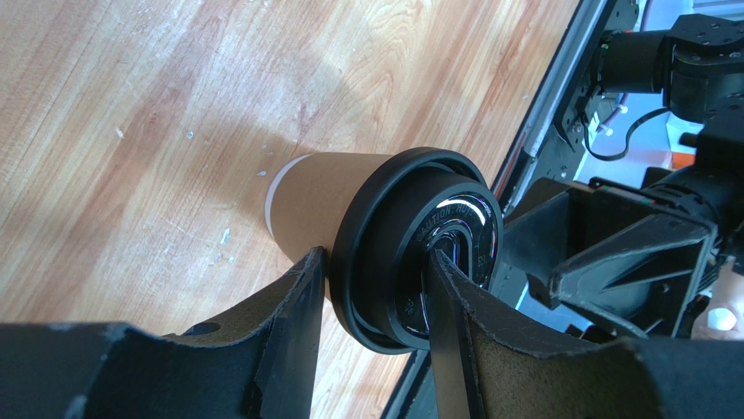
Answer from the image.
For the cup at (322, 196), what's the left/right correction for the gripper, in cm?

2.2cm to the left to line up with the cup at (322, 196).

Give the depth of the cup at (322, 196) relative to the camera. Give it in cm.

It's roughly 15.7cm from the lens.

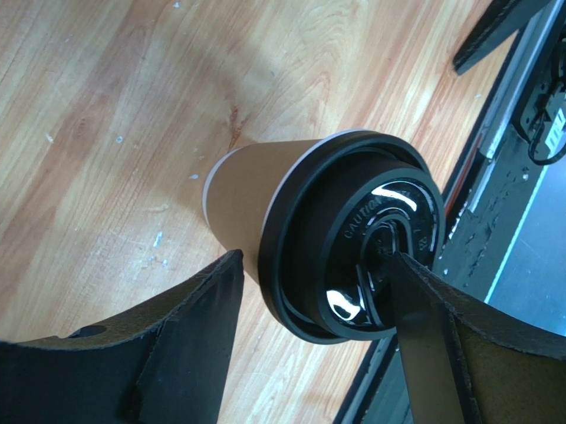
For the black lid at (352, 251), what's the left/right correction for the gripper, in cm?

1.3cm to the right to line up with the black lid at (352, 251).

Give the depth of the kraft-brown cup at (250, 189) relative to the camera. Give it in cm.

It's roughly 15.5cm from the lens.

